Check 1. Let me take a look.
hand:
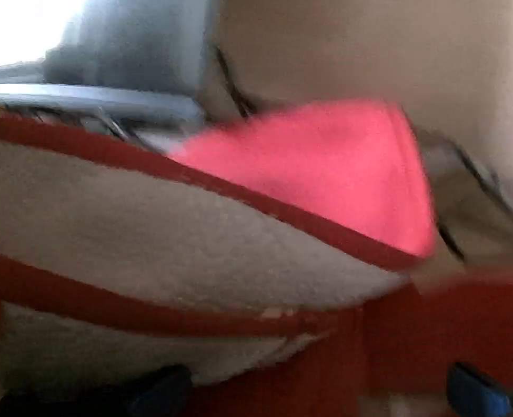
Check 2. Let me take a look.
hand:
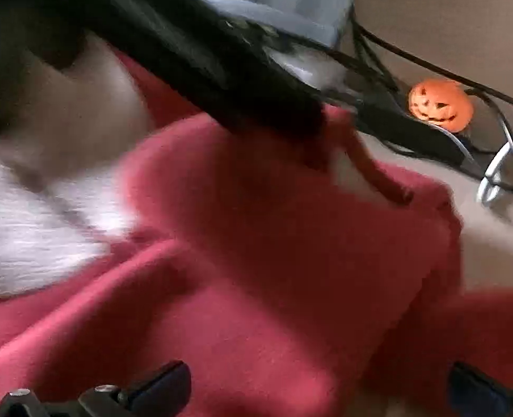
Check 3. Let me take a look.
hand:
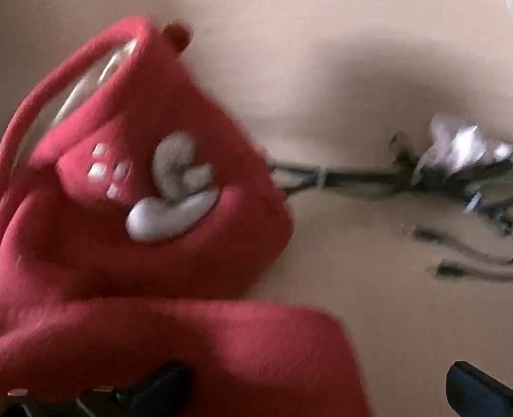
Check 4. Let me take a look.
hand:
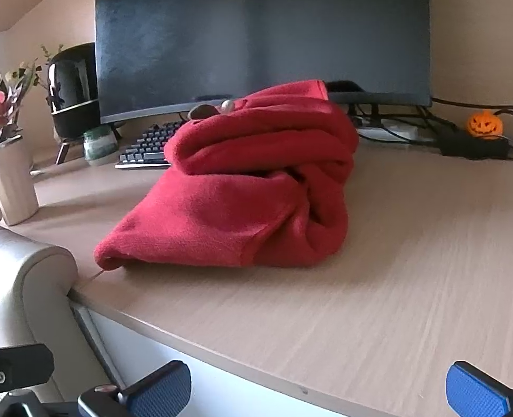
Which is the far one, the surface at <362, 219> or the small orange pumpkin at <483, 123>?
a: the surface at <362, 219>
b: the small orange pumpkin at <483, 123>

b

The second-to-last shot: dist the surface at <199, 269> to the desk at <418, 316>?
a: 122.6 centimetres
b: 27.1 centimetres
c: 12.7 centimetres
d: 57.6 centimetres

c

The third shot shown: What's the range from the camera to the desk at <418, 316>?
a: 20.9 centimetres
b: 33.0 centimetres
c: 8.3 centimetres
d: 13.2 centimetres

a

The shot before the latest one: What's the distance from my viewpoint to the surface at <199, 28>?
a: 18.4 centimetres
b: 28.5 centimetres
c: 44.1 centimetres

b

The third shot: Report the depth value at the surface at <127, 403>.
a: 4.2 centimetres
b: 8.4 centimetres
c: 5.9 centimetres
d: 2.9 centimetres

b

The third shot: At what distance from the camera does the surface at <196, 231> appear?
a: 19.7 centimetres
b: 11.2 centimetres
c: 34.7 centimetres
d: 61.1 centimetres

a

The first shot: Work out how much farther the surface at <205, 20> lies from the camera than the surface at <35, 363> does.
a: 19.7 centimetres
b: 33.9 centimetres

a

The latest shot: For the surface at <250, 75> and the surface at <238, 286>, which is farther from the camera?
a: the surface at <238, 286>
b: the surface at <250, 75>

b

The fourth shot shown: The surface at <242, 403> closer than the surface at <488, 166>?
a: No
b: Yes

b

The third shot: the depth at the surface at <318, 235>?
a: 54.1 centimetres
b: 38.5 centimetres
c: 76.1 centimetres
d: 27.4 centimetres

d

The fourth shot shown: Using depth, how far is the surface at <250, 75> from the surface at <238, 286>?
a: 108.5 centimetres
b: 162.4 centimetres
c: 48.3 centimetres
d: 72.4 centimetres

c

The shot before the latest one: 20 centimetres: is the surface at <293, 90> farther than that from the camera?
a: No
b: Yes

b

